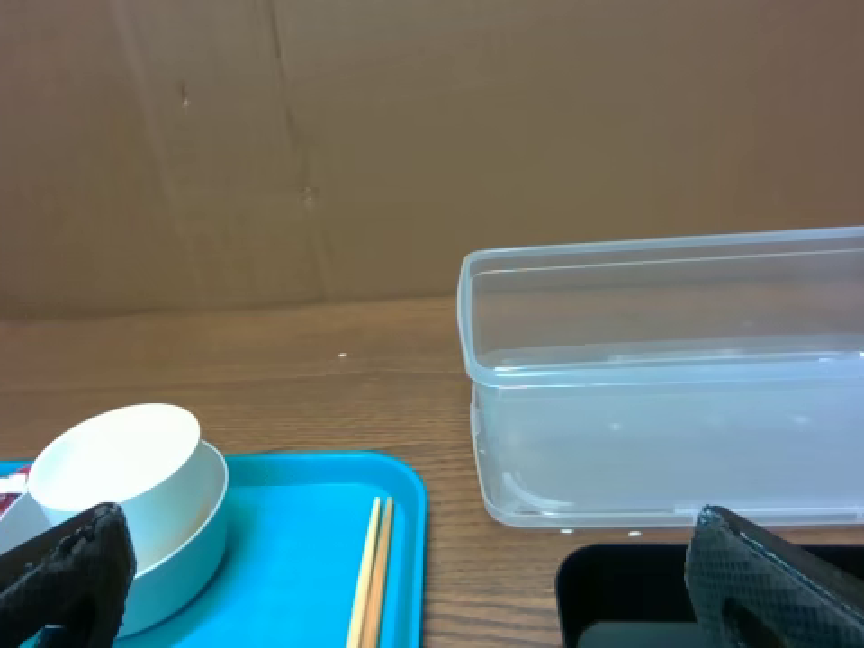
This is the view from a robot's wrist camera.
In this shot, the vertical image direction of the white cup seen at (126, 459) with respect to the small white dish seen at (170, 582) is up.
The correct sideways move for the gripper to avoid the white cup seen at (126, 459) is to the right.
Direction to move the gripper sideways, toward the small white dish seen at (170, 582): left.
